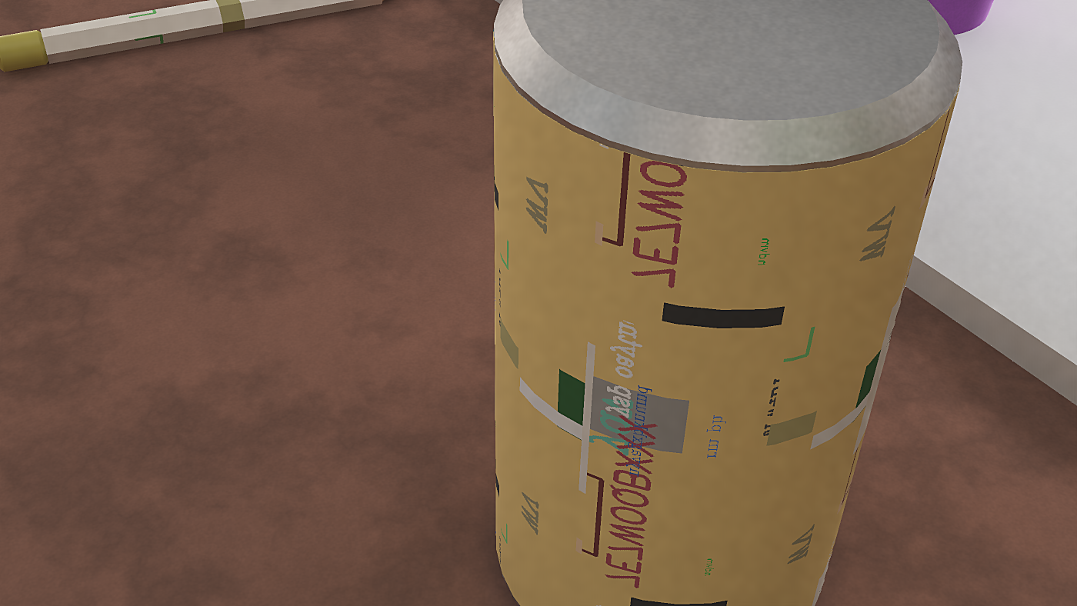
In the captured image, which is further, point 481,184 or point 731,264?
point 481,184

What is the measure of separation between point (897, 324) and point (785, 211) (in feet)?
0.531

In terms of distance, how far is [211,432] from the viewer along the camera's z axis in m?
0.281

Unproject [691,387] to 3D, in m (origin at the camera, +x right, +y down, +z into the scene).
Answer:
(0.022, 0.012, 0.182)

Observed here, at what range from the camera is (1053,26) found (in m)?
0.406

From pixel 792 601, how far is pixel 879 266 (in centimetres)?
7.7

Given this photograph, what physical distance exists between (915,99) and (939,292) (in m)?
0.160

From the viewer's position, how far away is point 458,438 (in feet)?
0.921

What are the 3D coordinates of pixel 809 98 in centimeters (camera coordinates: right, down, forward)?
(3.4, -2.6, 16.1)

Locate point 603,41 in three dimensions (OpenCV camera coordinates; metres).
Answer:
(0.009, -0.035, 0.170)

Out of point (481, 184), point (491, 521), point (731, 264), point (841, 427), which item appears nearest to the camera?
point (731, 264)

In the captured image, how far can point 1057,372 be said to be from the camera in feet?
0.962

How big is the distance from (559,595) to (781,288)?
0.083 m

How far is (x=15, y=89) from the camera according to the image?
0.385 meters

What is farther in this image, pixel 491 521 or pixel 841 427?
pixel 491 521

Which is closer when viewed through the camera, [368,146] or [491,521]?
[491,521]

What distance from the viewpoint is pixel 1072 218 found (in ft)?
1.080

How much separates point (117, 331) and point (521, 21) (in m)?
0.169

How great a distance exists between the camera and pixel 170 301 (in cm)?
31.3

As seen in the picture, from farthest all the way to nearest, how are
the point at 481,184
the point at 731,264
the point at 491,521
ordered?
the point at 481,184 → the point at 491,521 → the point at 731,264

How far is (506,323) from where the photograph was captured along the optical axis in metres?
0.202

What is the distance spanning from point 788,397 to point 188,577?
131 millimetres

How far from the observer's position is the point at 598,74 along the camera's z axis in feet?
0.538
